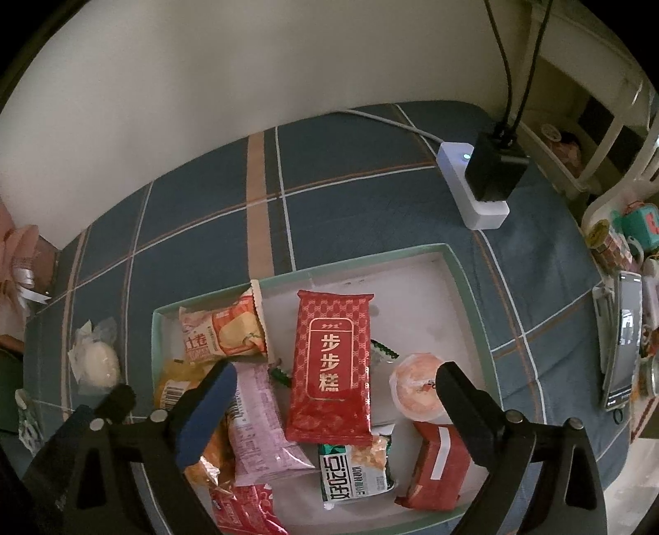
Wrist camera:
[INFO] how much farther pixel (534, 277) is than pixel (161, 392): 7.2 centimeters.
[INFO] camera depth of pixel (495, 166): 17.0 centimeters.
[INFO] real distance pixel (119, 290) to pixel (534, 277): 52.0 centimeters.
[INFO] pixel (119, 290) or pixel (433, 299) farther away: Pixel (119, 290).
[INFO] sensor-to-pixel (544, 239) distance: 22.4 centimeters.
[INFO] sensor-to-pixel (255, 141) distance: 32.7 centimeters.
